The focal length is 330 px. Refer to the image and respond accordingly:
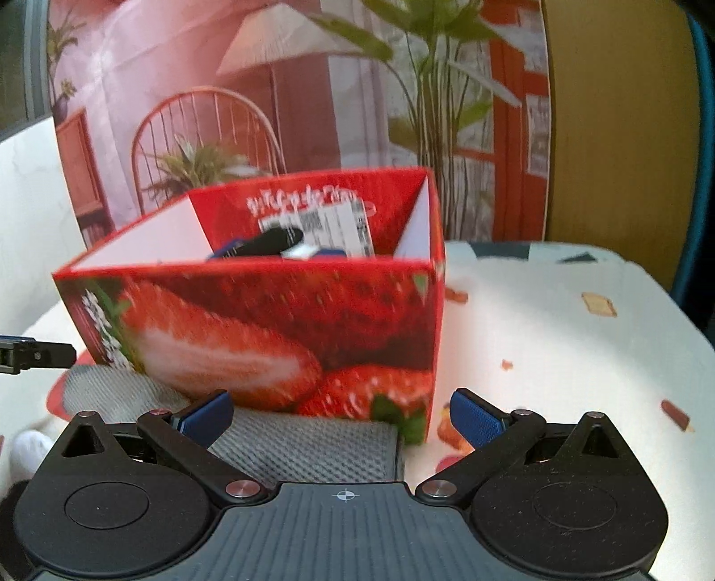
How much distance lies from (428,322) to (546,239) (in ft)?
1.930

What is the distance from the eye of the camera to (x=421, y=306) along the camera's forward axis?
14.8 cm

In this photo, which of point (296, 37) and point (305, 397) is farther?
point (296, 37)

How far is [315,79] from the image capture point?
511 mm

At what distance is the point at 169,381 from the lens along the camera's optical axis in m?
0.238

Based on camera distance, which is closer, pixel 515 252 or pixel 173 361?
pixel 173 361

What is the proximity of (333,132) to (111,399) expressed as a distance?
0.570m

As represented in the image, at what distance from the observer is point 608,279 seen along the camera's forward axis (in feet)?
1.167

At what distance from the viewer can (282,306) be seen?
6.54 inches

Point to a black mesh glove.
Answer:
(277, 237)

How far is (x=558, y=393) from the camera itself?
0.225 meters

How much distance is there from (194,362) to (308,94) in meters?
0.548

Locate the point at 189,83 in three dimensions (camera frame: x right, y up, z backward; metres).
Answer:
(-0.333, 0.495, -0.539)

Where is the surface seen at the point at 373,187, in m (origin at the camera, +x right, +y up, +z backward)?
(0.033, 0.137, -0.347)

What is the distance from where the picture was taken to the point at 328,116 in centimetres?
55.2

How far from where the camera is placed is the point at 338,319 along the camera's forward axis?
0.163m

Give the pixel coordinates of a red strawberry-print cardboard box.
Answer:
(277, 322)

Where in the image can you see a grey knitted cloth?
(309, 452)

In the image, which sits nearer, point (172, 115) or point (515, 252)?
point (515, 252)

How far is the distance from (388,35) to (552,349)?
564 mm
